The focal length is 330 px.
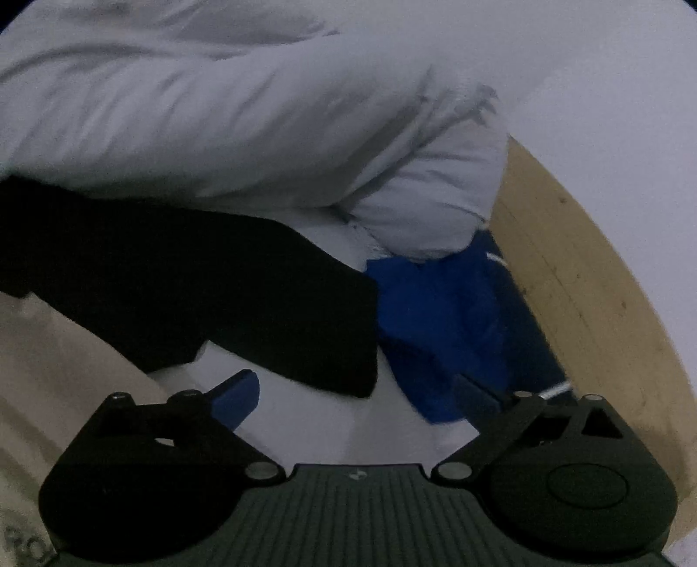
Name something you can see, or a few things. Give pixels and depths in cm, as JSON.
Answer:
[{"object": "bright blue garment", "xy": [444, 323], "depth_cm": 48.0}, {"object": "white duvet", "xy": [218, 109], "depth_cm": 26.0}, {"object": "black garment", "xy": [196, 288], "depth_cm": 27.7}]

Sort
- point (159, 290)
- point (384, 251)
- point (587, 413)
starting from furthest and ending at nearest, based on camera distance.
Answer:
point (384, 251) → point (159, 290) → point (587, 413)

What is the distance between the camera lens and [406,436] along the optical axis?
1.126 feet

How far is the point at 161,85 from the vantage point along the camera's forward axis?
0.714ft

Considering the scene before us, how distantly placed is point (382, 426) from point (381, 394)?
42mm

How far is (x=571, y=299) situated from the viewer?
27.61 inches

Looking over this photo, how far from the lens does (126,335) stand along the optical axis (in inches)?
7.97

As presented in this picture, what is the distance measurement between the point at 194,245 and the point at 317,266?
0.16 metres

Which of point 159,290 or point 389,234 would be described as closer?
point 159,290

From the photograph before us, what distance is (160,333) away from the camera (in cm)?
22.8

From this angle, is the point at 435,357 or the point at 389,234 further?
the point at 389,234

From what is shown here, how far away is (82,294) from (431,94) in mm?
500

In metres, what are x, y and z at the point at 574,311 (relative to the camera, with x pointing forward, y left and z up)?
(0.691, -0.538, -0.032)

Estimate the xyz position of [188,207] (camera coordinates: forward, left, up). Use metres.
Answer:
(0.319, 0.190, 0.101)

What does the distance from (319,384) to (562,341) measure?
0.68 metres

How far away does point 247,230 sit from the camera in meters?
0.35

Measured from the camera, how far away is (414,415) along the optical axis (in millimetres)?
375

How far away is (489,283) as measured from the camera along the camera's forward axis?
597mm
